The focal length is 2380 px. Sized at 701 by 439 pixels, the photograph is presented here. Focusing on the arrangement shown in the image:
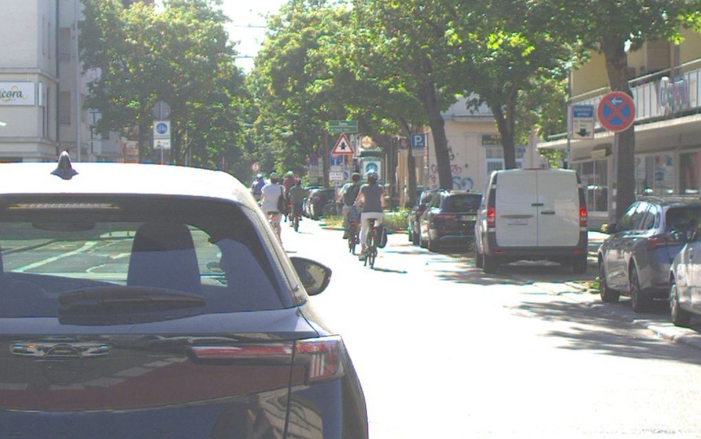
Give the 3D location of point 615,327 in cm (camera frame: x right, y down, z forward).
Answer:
(305, 123, 2760)

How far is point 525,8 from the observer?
35.7m

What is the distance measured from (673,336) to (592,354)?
14.4ft

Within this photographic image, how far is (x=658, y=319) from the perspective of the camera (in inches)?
1133

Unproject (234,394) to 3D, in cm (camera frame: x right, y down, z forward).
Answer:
(-32, 48, 659)

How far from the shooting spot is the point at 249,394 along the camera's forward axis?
6.49 meters

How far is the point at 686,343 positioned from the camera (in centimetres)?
2586

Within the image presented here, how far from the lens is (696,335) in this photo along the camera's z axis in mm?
26155

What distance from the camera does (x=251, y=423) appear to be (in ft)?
20.9

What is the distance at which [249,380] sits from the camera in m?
6.46

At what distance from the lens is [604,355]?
22.7 meters

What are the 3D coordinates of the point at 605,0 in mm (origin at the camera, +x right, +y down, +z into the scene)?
(3732, -3180, 35068)

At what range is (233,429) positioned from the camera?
657cm
